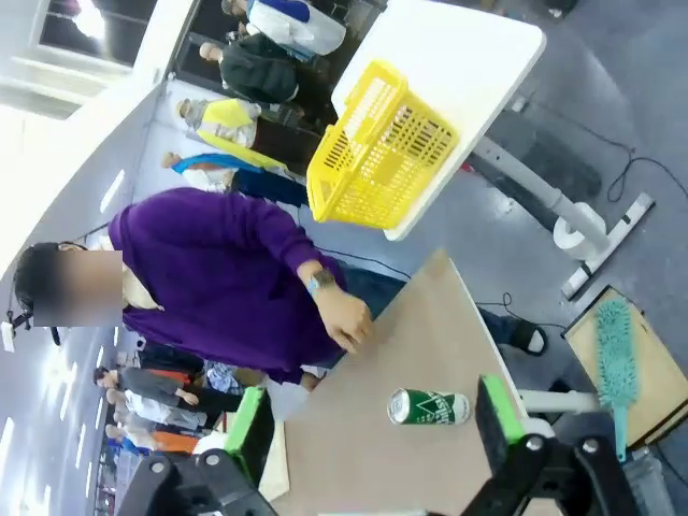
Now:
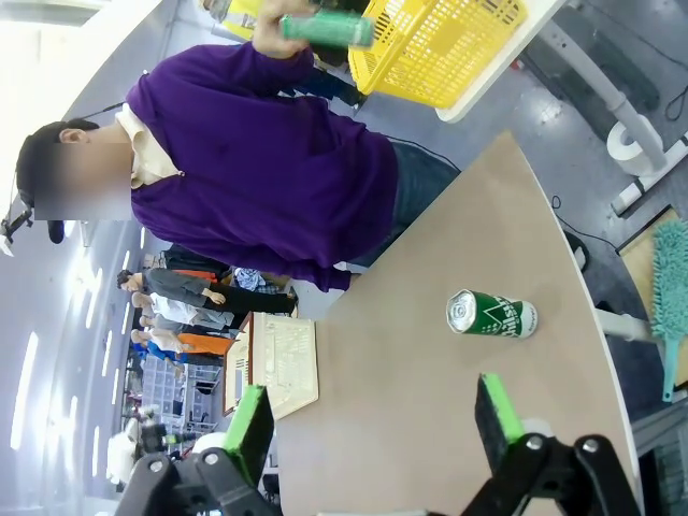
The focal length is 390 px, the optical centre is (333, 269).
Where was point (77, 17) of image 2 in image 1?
[60, 110]
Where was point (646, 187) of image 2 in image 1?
[593, 269]
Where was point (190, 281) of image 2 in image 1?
[164, 381]
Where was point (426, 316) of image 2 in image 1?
[380, 411]
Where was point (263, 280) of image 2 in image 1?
[236, 381]
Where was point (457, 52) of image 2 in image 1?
[398, 179]
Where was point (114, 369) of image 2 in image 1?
[87, 462]
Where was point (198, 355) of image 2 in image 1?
[172, 453]
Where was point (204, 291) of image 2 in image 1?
[178, 392]
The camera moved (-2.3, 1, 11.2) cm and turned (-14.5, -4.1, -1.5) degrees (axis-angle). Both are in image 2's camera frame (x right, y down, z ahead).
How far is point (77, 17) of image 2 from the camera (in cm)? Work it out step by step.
Same point in image 1: (60, 110)
Lens distortion: too large to triangulate
Estimated depth ≈ 295.2 cm
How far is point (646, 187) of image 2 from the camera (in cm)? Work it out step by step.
Same point in image 1: (593, 269)
Lens distortion: too large to triangulate
Estimated depth ≈ 97.3 cm
